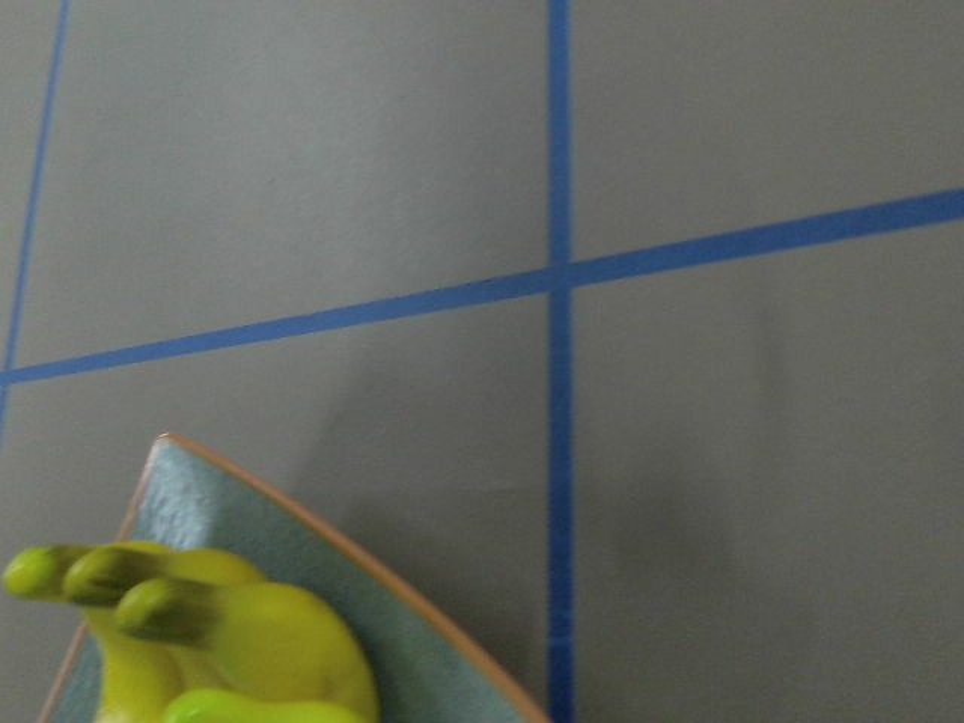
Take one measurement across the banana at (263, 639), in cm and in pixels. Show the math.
Physical span ≈ 8.0 cm
Endpoints: (117, 608), (366, 661)
Apparent span = √((366 − 117)² + (661 − 608)²) = 255 px
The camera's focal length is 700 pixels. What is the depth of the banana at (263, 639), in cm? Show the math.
Distance from the camera = focal length × physical span / apparent span = 700 × 8.0 / 255 = 22.0 cm
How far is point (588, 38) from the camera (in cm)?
29.5
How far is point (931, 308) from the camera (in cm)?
21.9
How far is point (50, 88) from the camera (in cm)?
51.6
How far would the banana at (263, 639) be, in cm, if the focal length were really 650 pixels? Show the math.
Distance from the camera = focal length × physical span / apparent span = 650 × 8.0 / 255 = 20.4 cm
